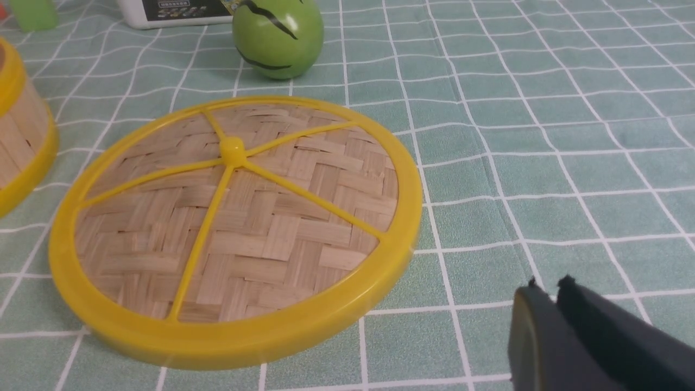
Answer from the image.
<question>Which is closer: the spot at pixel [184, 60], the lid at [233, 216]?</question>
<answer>That would be the lid at [233, 216].</answer>
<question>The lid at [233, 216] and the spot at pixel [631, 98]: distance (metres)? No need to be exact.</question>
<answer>Roughly 0.32 metres.</answer>
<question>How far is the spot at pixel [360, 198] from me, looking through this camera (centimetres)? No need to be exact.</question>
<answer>Somewhere near 28 centimetres.</answer>
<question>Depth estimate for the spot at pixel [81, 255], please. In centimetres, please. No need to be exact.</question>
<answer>It's 26 centimetres away.</answer>
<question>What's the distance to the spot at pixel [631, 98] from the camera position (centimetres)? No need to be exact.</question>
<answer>Its depth is about 39 centimetres.</answer>
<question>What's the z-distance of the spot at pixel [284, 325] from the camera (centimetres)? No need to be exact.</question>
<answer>Maybe 23 centimetres.</answer>
